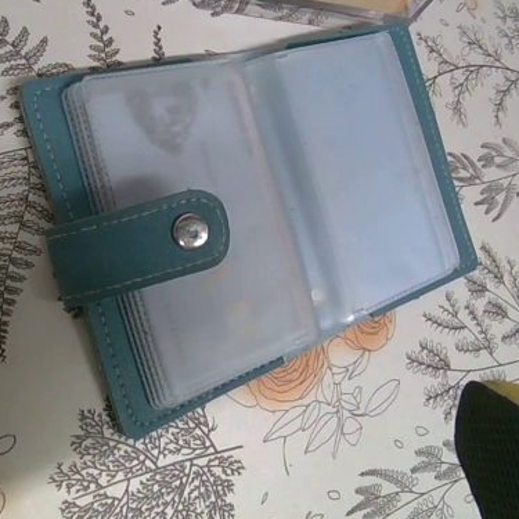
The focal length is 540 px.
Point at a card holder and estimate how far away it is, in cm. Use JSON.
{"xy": [309, 139], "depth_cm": 18.4}
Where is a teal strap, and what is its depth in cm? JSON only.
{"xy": [112, 253], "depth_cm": 13.7}
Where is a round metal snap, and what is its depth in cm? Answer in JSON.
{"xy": [188, 229], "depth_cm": 14.1}
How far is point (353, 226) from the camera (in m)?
0.186
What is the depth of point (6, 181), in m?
0.147
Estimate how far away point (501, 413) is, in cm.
8.0
